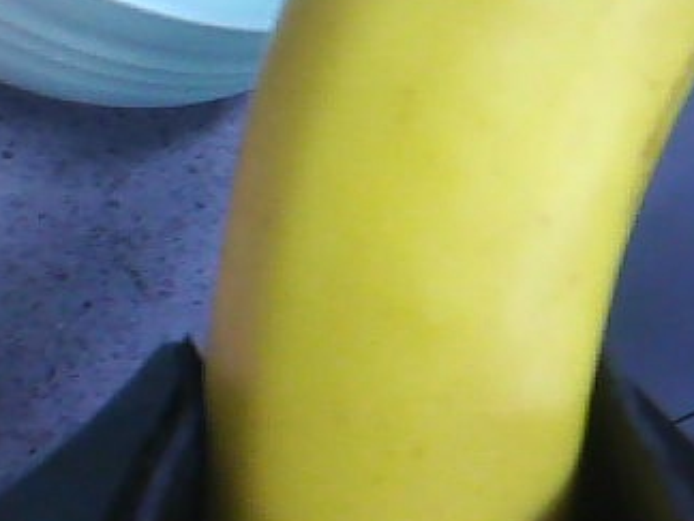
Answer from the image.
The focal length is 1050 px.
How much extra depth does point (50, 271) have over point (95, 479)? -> 205 millimeters.
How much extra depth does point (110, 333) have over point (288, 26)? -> 199 millimeters.
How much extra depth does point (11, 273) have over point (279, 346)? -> 193 millimeters.
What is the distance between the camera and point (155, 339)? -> 301 millimeters.
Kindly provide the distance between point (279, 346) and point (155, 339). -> 211 millimeters.
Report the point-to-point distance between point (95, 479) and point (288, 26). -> 43 millimeters.
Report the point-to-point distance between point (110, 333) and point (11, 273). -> 30 millimeters.
